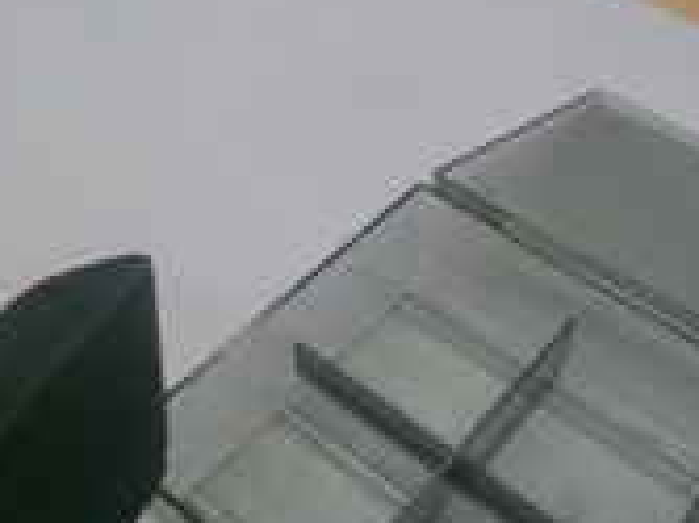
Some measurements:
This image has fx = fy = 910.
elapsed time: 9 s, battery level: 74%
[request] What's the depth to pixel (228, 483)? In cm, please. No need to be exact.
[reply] 27
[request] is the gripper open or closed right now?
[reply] i can't tell for sure, since only one dark finger is in view.
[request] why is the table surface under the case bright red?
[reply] it isn't red, it's a pale whitish grey
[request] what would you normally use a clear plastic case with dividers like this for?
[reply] sorting and storing small items
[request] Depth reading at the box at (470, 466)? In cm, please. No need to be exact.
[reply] 25
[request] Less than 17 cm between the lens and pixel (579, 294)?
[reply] No.
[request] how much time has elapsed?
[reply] 9 seconds
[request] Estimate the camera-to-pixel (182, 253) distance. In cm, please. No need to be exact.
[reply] 33
